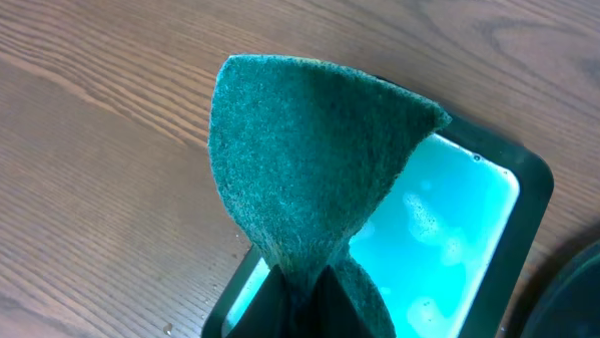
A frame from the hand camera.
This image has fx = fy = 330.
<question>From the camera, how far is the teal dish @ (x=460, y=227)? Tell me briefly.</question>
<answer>The depth is 28.8 cm.</answer>
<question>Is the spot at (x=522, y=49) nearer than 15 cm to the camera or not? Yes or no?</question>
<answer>No</answer>
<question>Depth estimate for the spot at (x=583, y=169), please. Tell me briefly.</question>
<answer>About 30.4 cm.</answer>
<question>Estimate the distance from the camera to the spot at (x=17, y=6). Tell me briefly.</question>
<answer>Depth: 37.2 cm.</answer>
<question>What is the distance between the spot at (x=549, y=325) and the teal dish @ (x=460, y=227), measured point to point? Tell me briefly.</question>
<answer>Just about 10.3 cm.</answer>
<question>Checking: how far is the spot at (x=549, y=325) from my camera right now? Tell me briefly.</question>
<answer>Depth: 26.6 cm.</answer>
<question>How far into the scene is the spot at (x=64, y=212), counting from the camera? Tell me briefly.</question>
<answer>Maybe 30.8 cm.</answer>
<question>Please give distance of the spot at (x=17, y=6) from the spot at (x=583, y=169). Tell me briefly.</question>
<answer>It comes to 62.7 cm.</answer>
